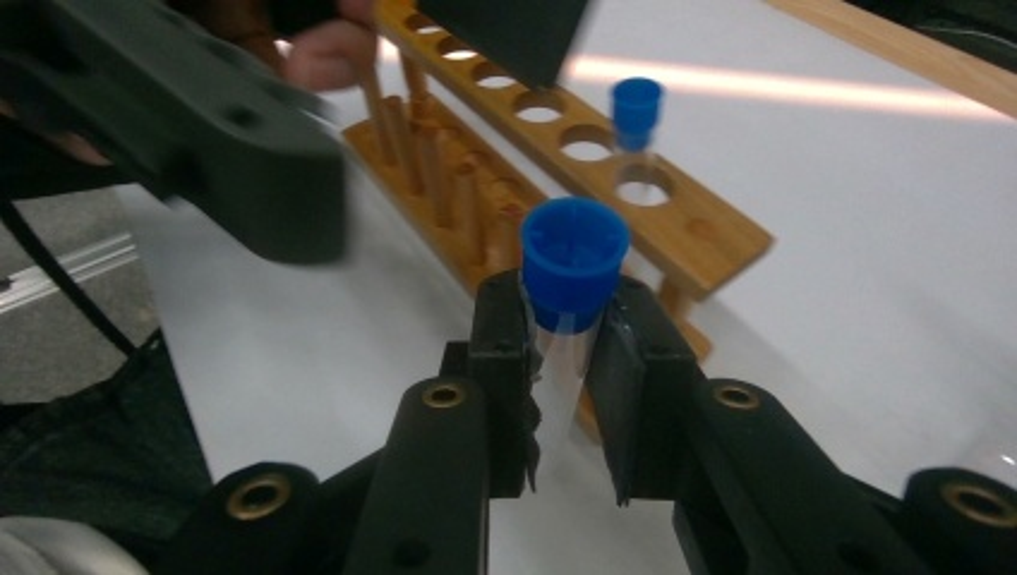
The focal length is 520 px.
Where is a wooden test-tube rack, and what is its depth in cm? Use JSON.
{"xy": [461, 192], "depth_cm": 22.4}
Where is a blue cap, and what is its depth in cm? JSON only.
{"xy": [636, 92], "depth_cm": 16.3}
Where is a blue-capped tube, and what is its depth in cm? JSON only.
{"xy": [574, 231], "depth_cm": 7.1}
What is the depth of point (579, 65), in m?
0.388
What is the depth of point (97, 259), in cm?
111.7
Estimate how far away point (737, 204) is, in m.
0.300
